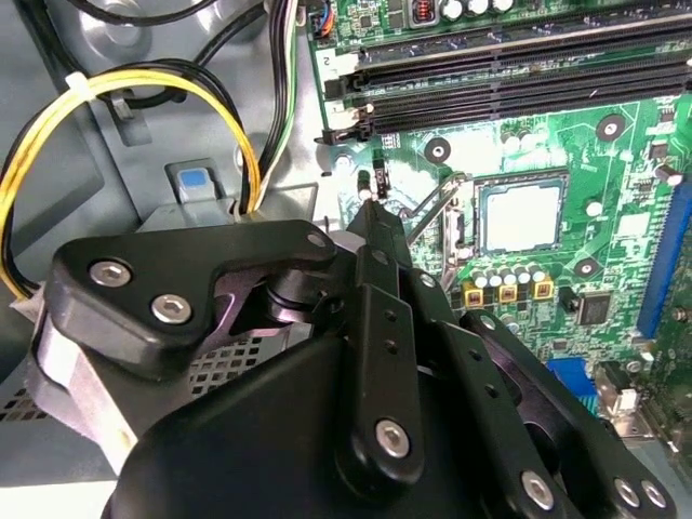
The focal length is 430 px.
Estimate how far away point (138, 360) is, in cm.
6.8
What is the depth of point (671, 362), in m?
0.221
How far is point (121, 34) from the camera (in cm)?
18.4
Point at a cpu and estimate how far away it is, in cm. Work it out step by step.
Location: (522, 212)
Edges: (479, 218), (560, 212)
Apparent span = √((560 − 479)² + (218 − 212)²) = 81 px
Physical span ≈ 3.8 cm
Distance = focal length × physical span ÷ apparent span = 430 × 3.8 ÷ 81 = 20.2 cm
